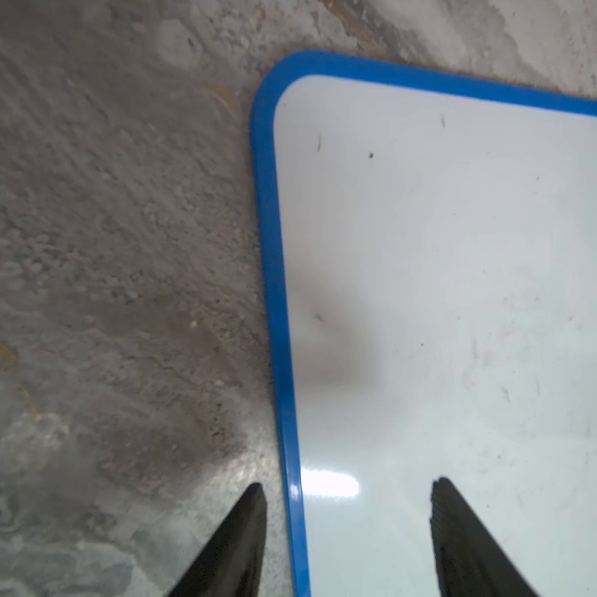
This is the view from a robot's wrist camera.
1. If the hand keeps moving straight where it points, how far until the fingertips are level with the blue-rimmed whiteboard seen at (456, 200) in cm?
Roughly 6.9cm ahead of the tips.
2. Which direction, left or right, aligns the end effector with the blue-rimmed whiteboard seen at (456, 200)?
Easy: right.
